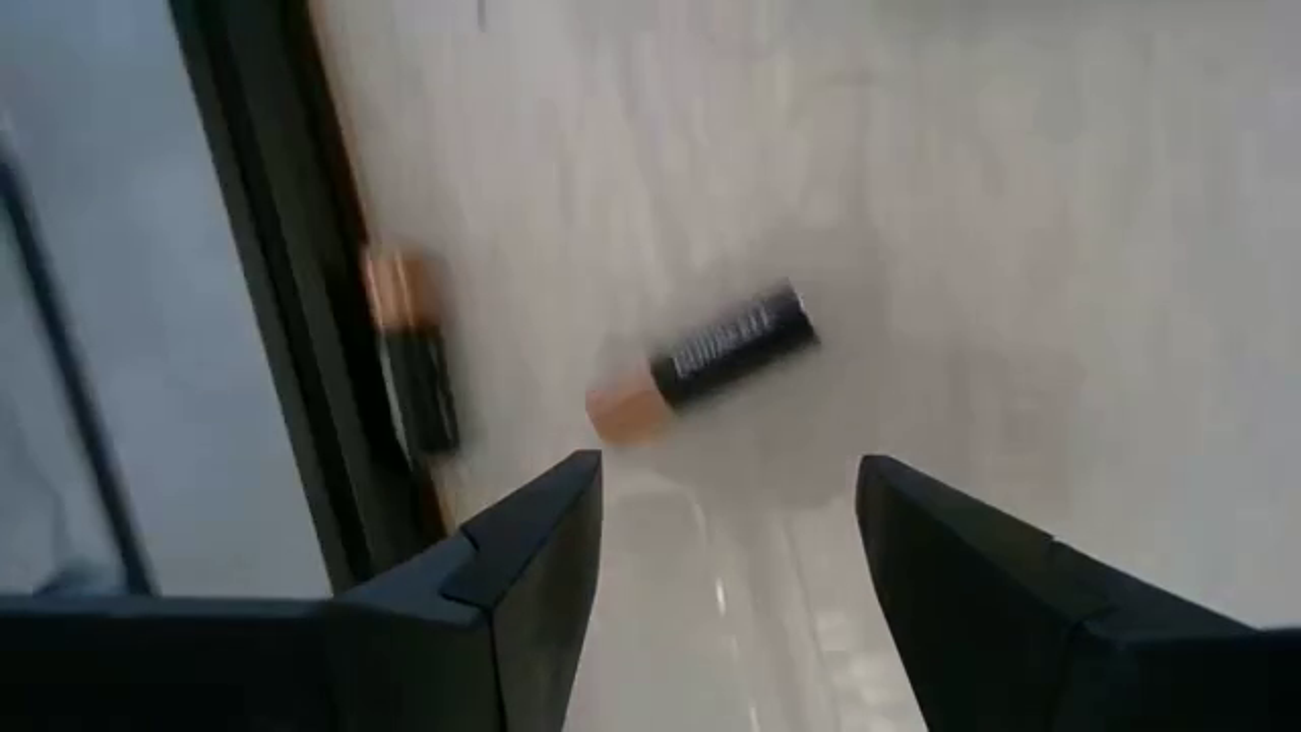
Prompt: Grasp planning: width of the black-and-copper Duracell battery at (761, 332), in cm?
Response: 1.2 cm.

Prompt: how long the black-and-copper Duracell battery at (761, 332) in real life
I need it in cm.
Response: 5.0 cm.

